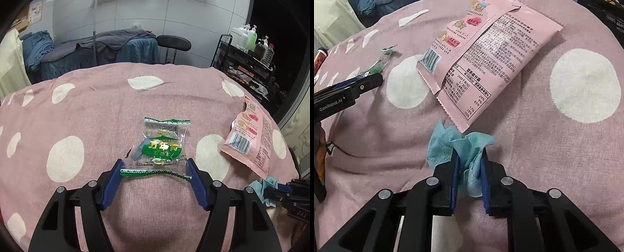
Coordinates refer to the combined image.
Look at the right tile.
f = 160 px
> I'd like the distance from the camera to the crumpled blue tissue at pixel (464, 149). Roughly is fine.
11 centimetres.
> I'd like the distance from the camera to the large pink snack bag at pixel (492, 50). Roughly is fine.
12 centimetres.
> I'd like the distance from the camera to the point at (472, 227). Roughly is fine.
9 centimetres.
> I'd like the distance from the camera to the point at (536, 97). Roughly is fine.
12 centimetres.
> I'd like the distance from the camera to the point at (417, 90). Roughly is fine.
18 centimetres.
